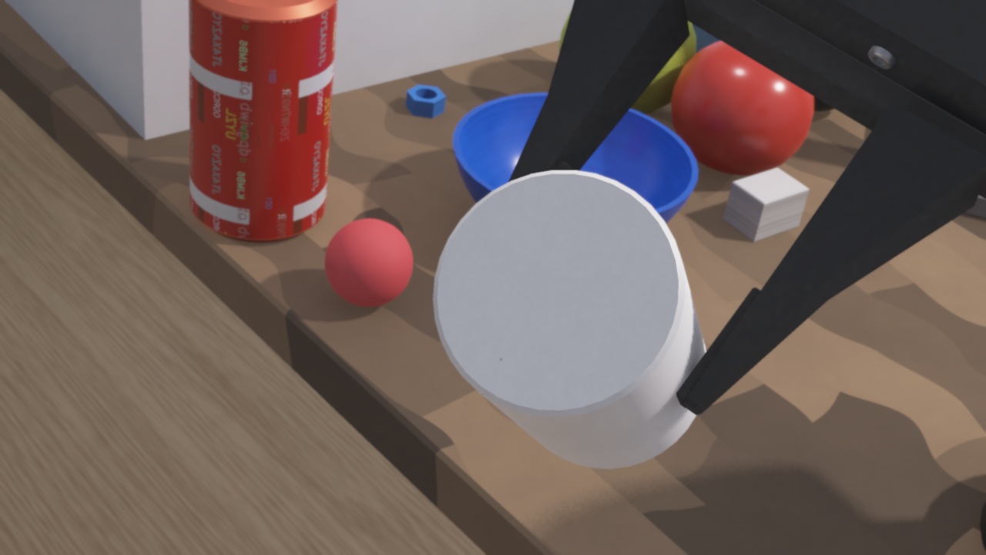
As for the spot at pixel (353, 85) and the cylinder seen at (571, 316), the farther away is the spot at pixel (353, 85).
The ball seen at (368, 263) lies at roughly 23.9 inches from the camera.
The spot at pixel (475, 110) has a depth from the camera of 28.0 inches.
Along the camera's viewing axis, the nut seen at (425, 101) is 30.6 inches out.
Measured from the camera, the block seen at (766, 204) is 27.7 inches away.
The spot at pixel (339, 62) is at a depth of 30.8 inches.
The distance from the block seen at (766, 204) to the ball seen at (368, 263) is 8.6 inches.
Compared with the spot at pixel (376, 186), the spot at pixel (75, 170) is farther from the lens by 54.2 inches.
